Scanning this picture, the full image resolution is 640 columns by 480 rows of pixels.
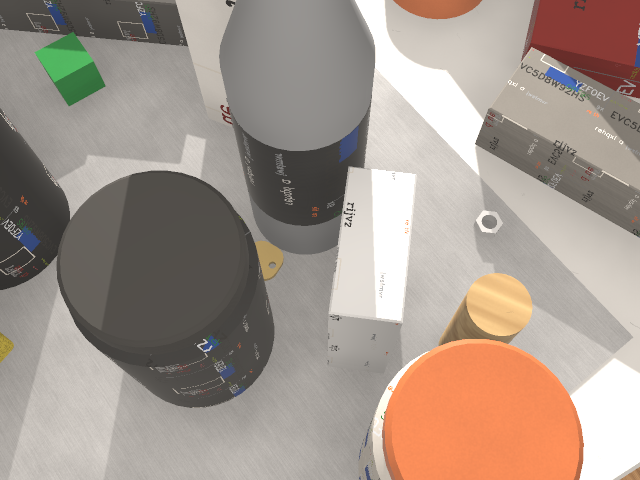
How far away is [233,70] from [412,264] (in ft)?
0.554

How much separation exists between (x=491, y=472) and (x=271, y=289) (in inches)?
7.43

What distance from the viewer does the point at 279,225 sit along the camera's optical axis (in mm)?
361

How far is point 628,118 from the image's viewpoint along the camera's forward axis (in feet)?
1.241

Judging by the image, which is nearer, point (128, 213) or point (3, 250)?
point (128, 213)

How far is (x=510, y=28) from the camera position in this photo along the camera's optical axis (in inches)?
17.65

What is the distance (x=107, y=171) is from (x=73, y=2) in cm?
10.1

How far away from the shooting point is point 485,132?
0.401 m

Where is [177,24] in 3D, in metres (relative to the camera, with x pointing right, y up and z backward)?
(-0.084, 0.127, -0.424)

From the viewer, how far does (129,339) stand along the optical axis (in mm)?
250

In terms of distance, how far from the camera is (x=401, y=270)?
285mm

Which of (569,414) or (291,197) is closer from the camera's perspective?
(569,414)

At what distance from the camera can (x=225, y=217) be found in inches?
10.52

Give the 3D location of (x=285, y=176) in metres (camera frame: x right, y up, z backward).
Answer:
(-0.015, 0.027, -0.307)

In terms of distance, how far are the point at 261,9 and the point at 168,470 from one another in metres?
0.227

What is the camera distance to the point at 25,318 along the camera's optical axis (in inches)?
14.91

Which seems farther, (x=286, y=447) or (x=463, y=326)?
(x=286, y=447)
